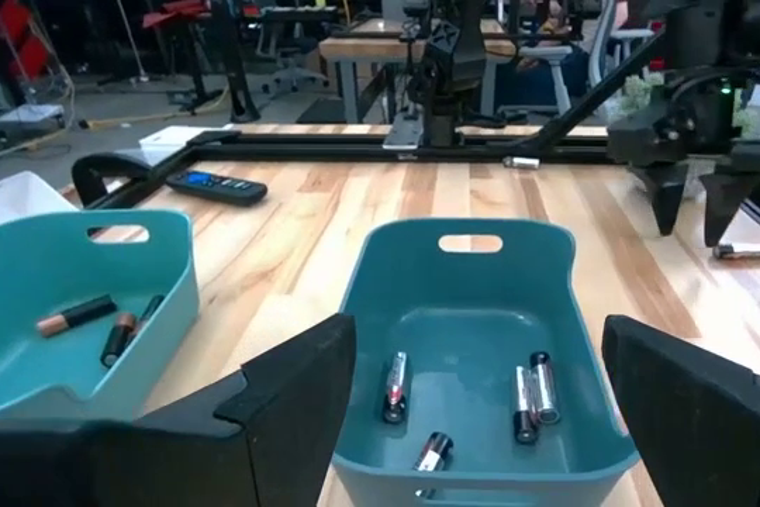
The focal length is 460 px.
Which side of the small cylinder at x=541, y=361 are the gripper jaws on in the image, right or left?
left

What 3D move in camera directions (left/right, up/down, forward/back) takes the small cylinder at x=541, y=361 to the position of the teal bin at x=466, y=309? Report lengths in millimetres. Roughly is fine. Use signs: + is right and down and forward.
(-46, -28, 60)

